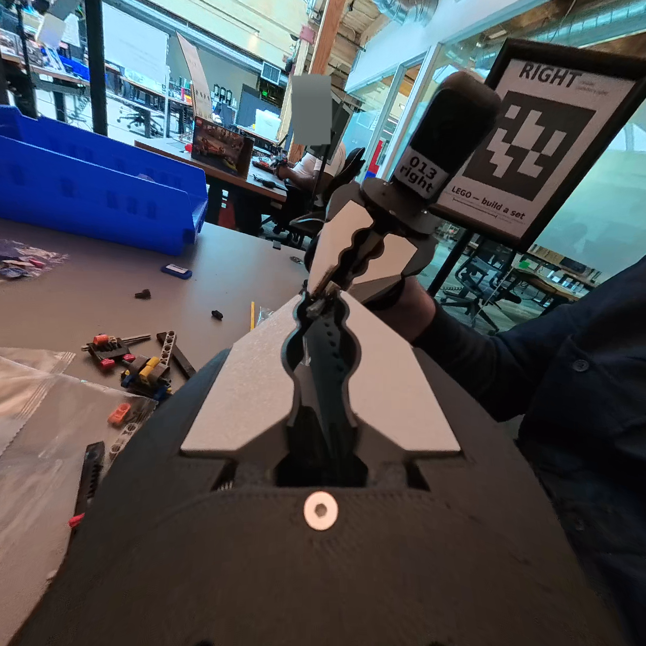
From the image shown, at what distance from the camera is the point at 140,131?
4676mm

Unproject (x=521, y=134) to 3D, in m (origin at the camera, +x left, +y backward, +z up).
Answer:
(-0.385, -0.527, 0.366)

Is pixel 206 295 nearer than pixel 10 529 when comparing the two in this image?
No

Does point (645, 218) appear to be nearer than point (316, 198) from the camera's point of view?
No

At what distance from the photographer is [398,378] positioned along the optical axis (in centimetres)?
8.2

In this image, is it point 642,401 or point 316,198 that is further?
point 316,198

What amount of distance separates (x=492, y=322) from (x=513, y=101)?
2799 millimetres

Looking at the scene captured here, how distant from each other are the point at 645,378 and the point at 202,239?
0.625 metres

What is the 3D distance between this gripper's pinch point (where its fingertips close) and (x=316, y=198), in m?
1.913

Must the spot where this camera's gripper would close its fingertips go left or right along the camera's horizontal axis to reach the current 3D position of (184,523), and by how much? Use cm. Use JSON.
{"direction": "left", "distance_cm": 2.5}

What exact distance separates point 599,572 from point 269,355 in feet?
1.100

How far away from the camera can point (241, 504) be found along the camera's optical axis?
5.0cm

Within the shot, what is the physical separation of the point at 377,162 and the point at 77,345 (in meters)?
5.623

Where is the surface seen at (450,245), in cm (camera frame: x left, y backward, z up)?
(-204.4, -436.1, 124.8)

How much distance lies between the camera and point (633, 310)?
271 mm

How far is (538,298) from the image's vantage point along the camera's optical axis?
4097mm

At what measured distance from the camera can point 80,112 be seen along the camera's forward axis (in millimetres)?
3236

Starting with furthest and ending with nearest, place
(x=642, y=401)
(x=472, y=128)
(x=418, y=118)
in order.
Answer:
(x=418, y=118) > (x=642, y=401) > (x=472, y=128)

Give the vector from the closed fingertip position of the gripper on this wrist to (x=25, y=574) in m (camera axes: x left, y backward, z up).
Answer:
(0.142, 0.022, -0.135)

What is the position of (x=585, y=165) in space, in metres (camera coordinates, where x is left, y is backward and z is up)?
(-0.473, -0.488, 0.285)

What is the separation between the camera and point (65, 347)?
0.767 ft

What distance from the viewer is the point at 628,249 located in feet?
6.631

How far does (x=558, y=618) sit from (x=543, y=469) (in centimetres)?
36.1

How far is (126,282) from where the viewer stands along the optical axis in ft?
1.099

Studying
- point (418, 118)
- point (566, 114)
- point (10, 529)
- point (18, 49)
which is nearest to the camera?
point (10, 529)

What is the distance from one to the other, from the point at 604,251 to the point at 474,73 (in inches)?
116.15

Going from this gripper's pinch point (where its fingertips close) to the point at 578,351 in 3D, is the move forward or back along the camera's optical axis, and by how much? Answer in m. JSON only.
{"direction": "forward", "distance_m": 0.143}
